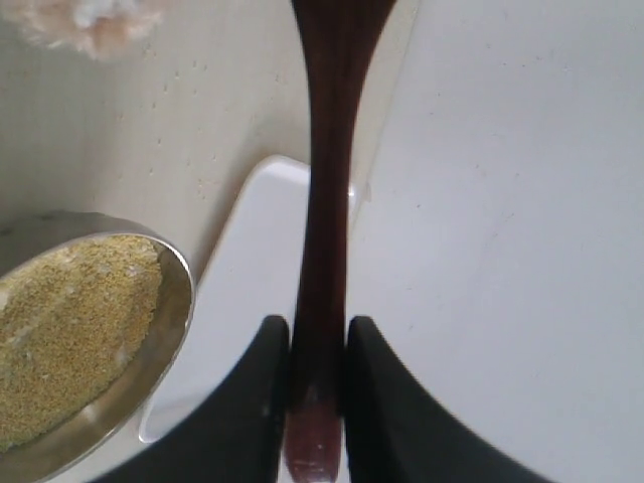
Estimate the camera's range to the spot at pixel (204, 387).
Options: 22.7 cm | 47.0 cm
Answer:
47.0 cm
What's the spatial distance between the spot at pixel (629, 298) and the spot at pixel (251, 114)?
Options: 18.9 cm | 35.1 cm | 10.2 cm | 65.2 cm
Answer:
35.1 cm
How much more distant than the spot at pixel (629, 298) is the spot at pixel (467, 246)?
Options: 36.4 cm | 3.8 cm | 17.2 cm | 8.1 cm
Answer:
8.1 cm
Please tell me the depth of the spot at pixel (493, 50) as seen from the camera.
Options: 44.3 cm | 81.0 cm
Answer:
44.3 cm
